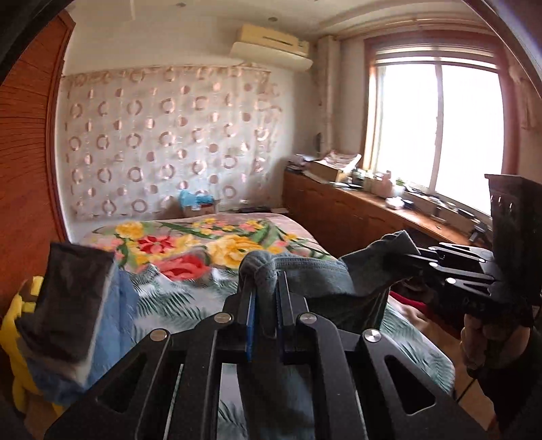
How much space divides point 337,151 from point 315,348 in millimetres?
2123

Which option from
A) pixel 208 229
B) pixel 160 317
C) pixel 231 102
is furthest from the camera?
pixel 231 102

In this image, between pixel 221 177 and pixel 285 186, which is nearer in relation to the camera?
pixel 221 177

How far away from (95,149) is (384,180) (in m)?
2.410

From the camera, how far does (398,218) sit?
1.128 metres

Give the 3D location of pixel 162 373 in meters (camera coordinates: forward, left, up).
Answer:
(0.049, 0.033, -0.047)

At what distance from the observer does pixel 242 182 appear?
202.0 centimetres

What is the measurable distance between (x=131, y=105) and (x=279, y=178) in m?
1.647

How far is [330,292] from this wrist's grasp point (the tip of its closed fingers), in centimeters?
4.5

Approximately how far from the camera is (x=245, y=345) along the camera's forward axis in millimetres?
67

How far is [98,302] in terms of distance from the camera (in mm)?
203

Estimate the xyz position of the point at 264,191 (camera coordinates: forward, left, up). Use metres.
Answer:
(2.147, 0.021, 0.377)

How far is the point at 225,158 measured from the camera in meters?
1.864

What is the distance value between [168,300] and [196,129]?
1.680m

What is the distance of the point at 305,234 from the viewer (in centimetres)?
132.0

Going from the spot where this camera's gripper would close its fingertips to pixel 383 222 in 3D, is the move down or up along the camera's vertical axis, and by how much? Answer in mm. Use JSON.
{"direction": "up", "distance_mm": 72}

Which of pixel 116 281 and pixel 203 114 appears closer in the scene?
pixel 116 281

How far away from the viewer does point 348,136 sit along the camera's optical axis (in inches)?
68.87

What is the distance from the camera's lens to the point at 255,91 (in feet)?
5.618

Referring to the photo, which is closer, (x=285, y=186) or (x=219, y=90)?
(x=219, y=90)

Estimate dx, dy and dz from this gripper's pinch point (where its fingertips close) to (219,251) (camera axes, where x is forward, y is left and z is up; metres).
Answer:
(0.895, 0.233, -0.082)

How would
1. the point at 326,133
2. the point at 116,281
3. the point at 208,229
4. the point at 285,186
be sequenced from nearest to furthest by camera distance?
the point at 116,281, the point at 208,229, the point at 326,133, the point at 285,186

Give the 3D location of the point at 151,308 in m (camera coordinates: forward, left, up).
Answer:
(0.343, 0.222, -0.157)

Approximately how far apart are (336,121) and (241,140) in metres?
0.967

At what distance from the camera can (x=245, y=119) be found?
1.784 meters

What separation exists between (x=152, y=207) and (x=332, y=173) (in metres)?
1.622

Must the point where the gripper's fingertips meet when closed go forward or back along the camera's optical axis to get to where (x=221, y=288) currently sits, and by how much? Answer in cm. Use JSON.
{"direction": "forward", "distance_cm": 29.7}
